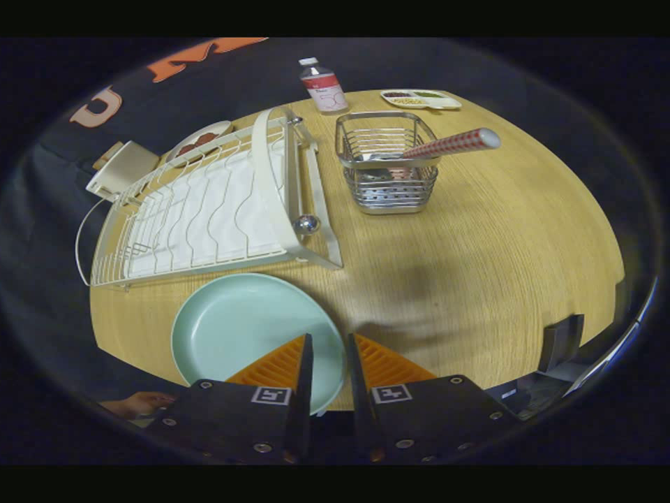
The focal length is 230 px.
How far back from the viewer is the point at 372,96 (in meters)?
0.36

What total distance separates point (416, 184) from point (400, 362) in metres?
0.17

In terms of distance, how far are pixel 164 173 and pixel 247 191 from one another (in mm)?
335

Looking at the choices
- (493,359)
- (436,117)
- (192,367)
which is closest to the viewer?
(493,359)

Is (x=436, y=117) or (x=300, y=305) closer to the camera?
(x=300, y=305)

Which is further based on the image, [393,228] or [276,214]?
[393,228]

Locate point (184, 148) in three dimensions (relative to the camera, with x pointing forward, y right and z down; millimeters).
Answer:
(405, -351, -289)

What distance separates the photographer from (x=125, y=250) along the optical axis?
339 millimetres

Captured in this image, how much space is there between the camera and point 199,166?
0.36m

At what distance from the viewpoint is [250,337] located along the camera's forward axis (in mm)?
209

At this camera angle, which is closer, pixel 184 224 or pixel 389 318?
pixel 389 318

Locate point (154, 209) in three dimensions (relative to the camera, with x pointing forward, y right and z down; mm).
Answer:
(354, -366, -105)

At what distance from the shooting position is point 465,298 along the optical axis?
19.0 centimetres

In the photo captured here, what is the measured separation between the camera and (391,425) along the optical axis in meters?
0.05

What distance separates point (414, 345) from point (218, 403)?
180mm

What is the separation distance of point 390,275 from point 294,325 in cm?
10.6

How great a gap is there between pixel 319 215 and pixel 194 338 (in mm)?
226

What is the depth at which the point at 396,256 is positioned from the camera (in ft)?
0.71

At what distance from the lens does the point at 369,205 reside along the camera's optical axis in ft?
0.73

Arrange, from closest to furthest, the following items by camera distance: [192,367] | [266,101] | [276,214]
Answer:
[276,214] → [192,367] → [266,101]

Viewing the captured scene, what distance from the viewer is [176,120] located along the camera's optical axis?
0.46 meters

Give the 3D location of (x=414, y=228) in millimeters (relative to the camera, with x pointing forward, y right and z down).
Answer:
(223, 81, -28)

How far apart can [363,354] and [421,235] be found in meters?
0.15
